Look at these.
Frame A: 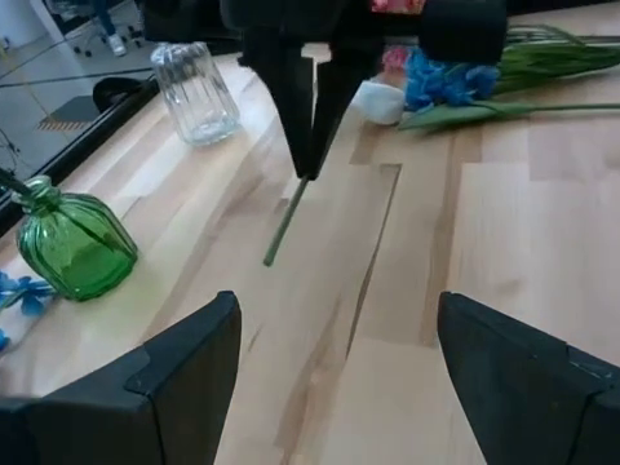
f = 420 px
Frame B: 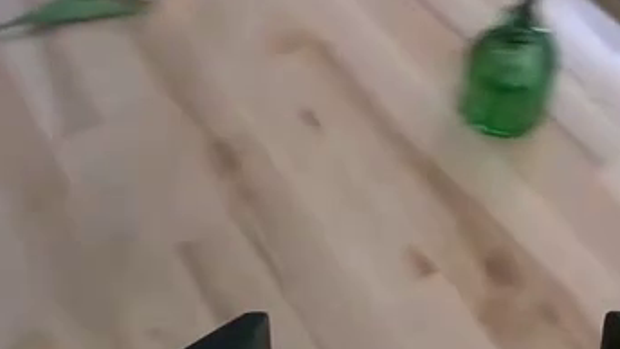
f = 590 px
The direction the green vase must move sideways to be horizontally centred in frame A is right.
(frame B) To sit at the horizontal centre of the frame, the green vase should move left.
